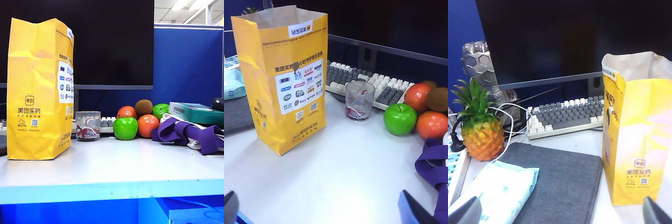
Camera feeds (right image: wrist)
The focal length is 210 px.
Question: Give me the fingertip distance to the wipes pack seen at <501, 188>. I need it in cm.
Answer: approx 38.5 cm

